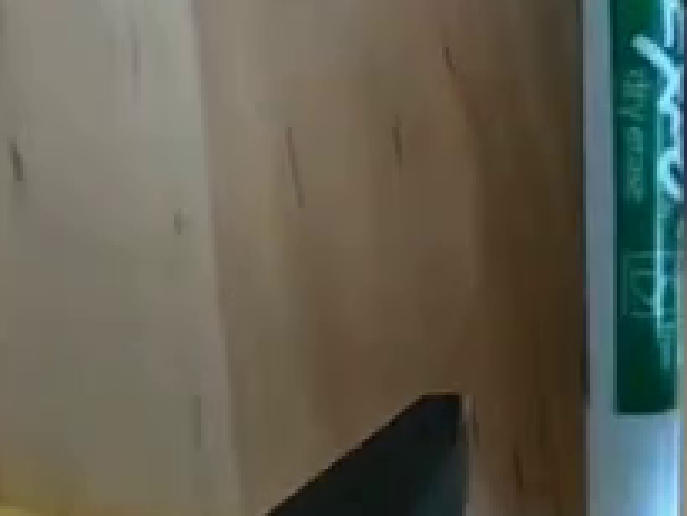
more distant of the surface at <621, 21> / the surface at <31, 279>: surface at <31, 279>
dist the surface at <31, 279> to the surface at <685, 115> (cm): 7.2
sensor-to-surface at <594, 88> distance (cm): 10.6
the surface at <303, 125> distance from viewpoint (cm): 11.9
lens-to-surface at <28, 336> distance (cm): 12.5
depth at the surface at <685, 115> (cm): 11.2
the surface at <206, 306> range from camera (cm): 12.2
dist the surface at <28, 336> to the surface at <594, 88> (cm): 6.6
